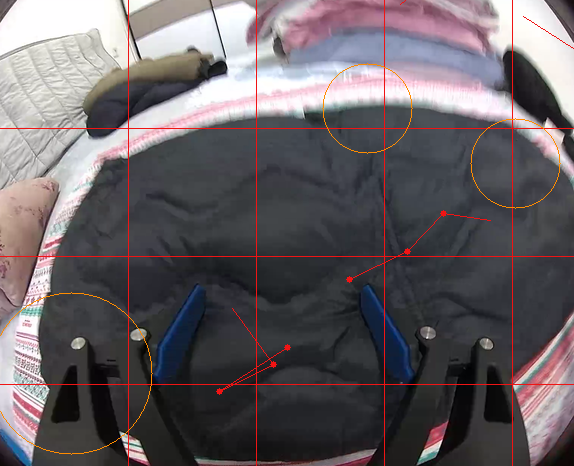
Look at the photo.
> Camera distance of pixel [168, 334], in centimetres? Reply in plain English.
The distance from the camera to pixel [168, 334] is 6.8 centimeters.
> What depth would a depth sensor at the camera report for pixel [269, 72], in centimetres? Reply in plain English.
The z-distance from the camera to pixel [269, 72] is 57.9 centimeters.
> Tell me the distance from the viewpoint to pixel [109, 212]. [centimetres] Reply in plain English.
The range from the camera to pixel [109, 212] is 16.1 centimeters.
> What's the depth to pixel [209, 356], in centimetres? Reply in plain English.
From where the picture was taken, pixel [209, 356] is about 9.0 centimeters away.
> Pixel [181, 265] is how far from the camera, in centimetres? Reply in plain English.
The range from the camera to pixel [181, 265] is 12.9 centimeters.
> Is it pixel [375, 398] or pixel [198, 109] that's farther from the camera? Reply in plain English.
Of pixel [375, 398] and pixel [198, 109], the one farther from the camera is pixel [198, 109].
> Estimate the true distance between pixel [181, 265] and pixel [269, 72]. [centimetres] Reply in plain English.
The distance from pixel [181, 265] to pixel [269, 72] is 67.6 centimeters.
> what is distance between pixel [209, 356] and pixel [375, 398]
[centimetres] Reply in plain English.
Pixel [375, 398] lies at a distance from pixel [209, 356] of about 7.6 centimeters.
